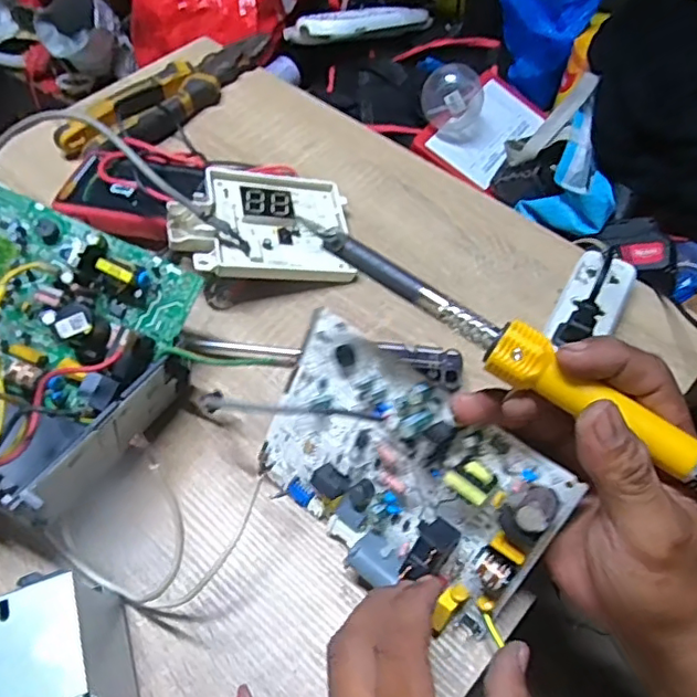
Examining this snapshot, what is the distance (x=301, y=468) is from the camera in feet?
1.24

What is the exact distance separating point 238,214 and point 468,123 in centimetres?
62.9

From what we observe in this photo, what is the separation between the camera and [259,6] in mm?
1068

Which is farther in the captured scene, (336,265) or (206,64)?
(206,64)

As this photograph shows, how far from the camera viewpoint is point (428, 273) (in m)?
0.49

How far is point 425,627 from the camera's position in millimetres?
264

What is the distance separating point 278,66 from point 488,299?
33.34 inches

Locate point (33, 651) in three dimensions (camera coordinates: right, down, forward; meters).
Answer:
(-0.143, 0.138, 0.281)

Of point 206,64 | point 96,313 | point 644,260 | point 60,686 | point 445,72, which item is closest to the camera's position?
point 60,686

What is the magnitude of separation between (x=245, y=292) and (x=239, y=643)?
0.821 ft

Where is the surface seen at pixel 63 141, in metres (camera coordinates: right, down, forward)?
(-0.245, -0.178, 0.557)

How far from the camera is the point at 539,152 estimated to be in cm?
85.7

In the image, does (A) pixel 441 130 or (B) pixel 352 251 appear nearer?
(B) pixel 352 251

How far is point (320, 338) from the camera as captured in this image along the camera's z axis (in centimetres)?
35.6

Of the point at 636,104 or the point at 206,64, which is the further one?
the point at 636,104

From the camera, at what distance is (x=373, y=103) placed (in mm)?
1070

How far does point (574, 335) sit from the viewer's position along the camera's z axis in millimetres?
401

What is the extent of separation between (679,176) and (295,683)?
0.82 meters

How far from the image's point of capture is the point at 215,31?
105.2 cm

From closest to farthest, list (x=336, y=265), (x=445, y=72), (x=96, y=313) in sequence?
(x=96, y=313), (x=336, y=265), (x=445, y=72)

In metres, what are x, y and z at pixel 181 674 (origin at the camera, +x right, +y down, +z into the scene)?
(-0.091, 0.179, 0.334)

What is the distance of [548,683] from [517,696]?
0.740 ft

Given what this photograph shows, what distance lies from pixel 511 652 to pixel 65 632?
0.692 feet
